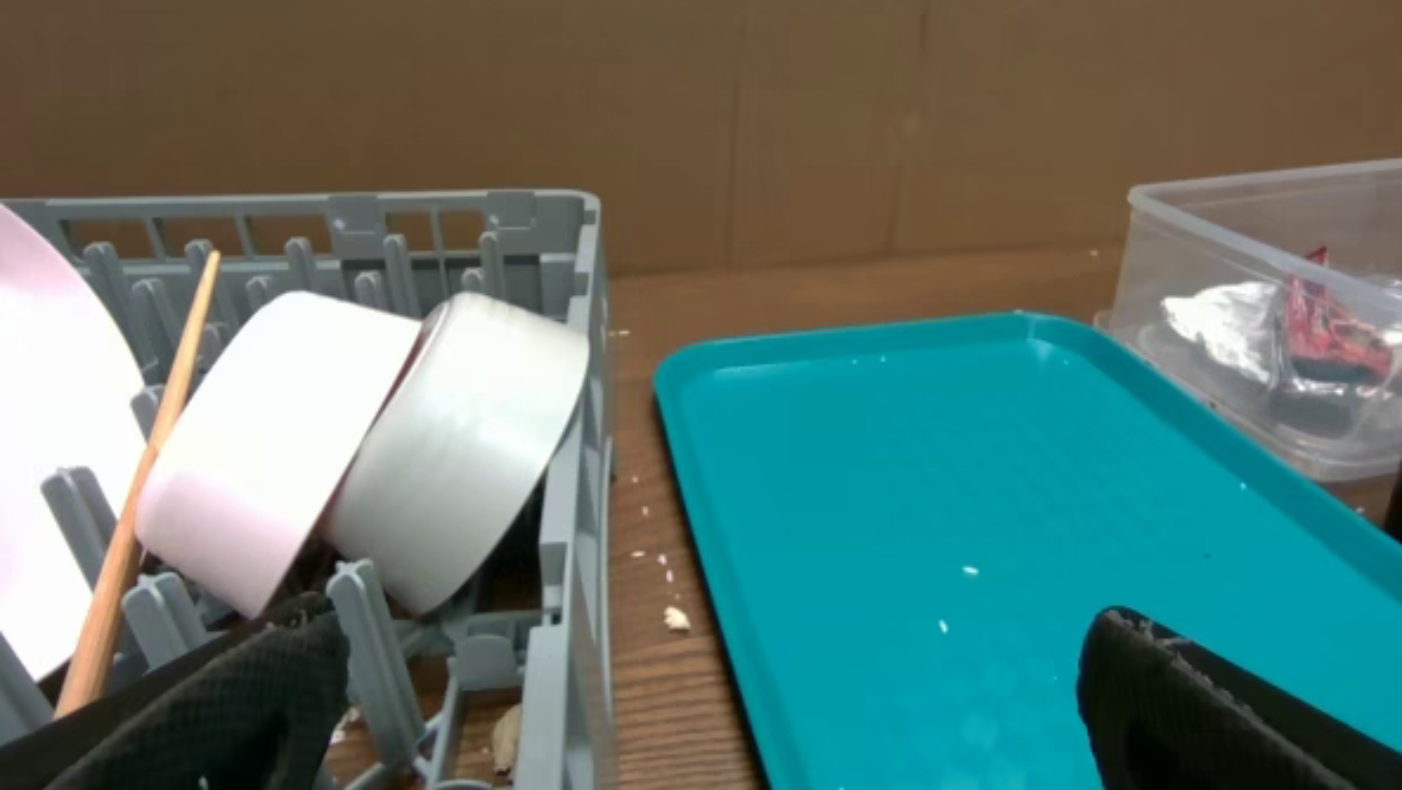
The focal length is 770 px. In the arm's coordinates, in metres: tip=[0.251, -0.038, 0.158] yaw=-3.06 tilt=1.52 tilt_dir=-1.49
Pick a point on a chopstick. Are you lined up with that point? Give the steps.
Chopstick: at (86, 680)
Going straight down, the gripper lands: below the picture
Offset right in the picture ≈ -0.174 m
Offset up in the picture ≈ 0.075 m
Picture right, in the arm's axes = (cos(yaw), sin(yaw)) = (cos(-3.06), sin(-3.06)) = (-0.997, -0.082)
Picture up, in the arm's axes = (-sin(yaw), cos(yaw)) = (0.082, -0.997)
Move = offset right · picture right + offset up · picture up = -0.174 · (-0.997, -0.082) + 0.075 · (0.082, -0.997) = (0.180, -0.061) m
New position = tip + move = (0.251, -0.038) + (0.180, -0.061) = (0.431, -0.099) m
Length of the move = √(0.180² + (-0.061)²) = 0.190 m
Lined up (within 0.02 m)? 0.190 ≥ 0.02, so no
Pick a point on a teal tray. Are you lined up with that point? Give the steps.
Teal tray: at (958, 481)
Going straight down, the gripper lands: below the picture
Offset right in the picture ≈ 0.128 m
Offset up in the picture ≈ 0.247 m
Picture right, in the arm's axes = (cos(yaw), sin(yaw)) = (cos(-3.06), sin(-3.06)) = (-0.997, -0.082)
Picture up, in the arm's axes = (-sin(yaw), cos(yaw)) = (0.082, -0.997)
Move = offset right · picture right + offset up · picture up = 0.128 · (-0.997, -0.082) + 0.247 · (0.082, -0.997) = (-0.107, -0.257) m
New position = tip + move = (0.251, -0.038) + (-0.107, -0.257) = (0.144, -0.295) m
Length of the move = √((-0.107)² + (-0.257)²) = 0.278 m
Lined up (within 0.02 m)? 0.278 ≥ 0.02, so no
